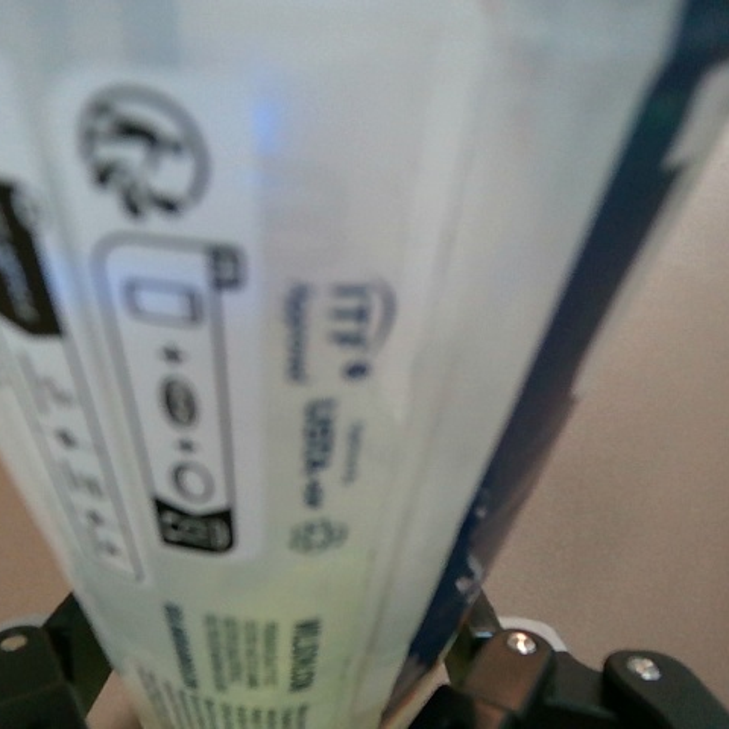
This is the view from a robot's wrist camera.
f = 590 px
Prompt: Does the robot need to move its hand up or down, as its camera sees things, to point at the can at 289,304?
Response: It's up.

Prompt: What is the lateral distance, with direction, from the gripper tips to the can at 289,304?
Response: 0.7 centimetres to the right.

